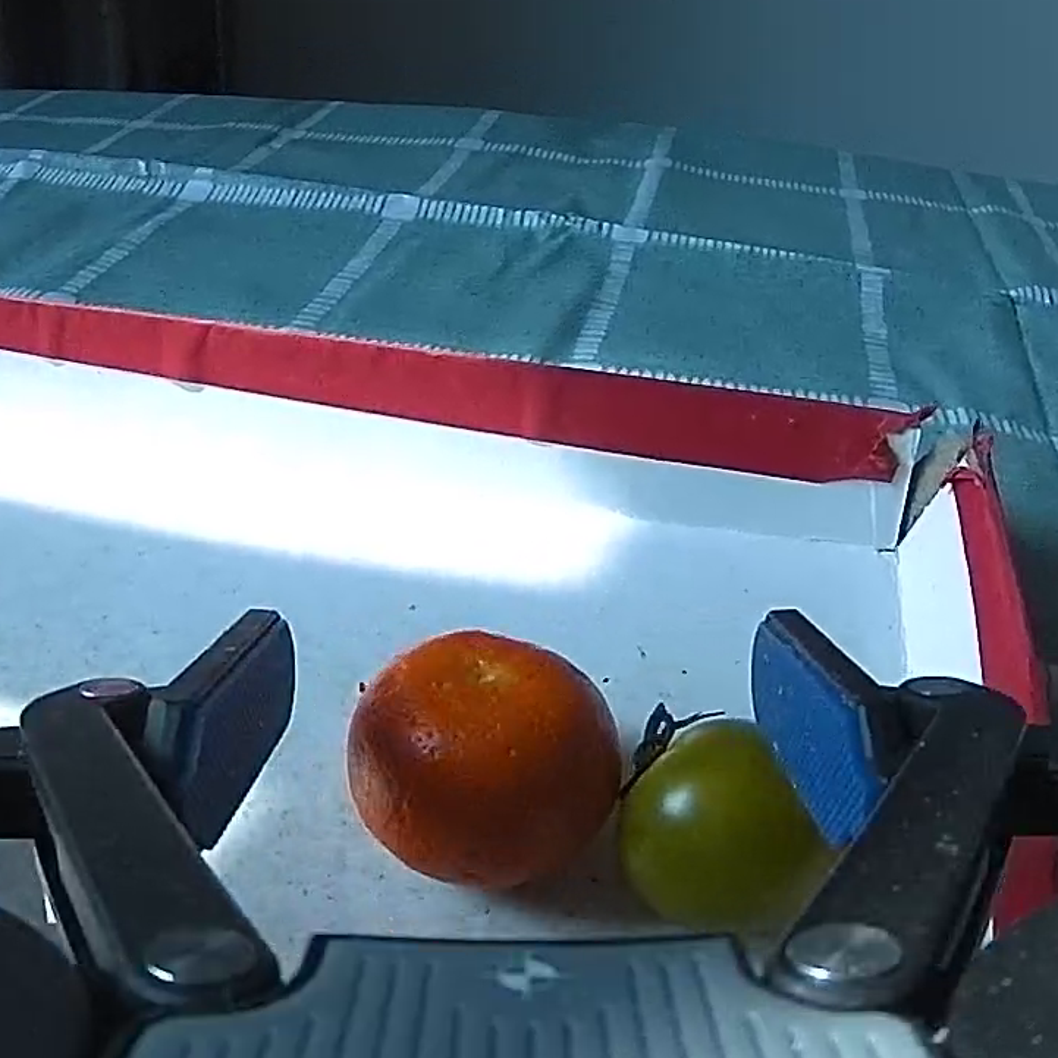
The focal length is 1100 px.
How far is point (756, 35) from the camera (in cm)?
103.7
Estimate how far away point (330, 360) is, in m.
0.27
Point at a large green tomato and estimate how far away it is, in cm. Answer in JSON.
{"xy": [719, 844], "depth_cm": 15.2}
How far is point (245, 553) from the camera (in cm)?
24.2
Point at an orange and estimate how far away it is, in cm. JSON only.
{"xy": [482, 746], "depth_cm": 15.9}
